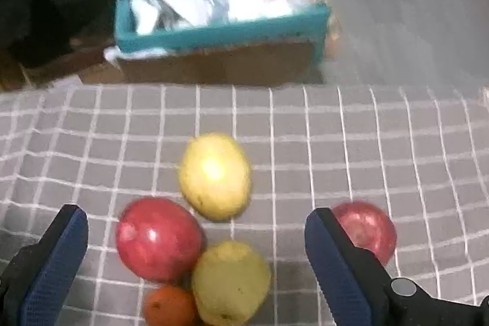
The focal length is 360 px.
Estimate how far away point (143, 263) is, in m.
0.27
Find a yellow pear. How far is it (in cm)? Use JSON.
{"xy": [215, 166], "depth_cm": 31.2}
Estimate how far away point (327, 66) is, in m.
0.95
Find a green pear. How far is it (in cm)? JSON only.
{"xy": [231, 278], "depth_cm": 25.1}
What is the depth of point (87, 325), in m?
0.28
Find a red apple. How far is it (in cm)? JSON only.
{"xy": [159, 240], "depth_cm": 27.1}
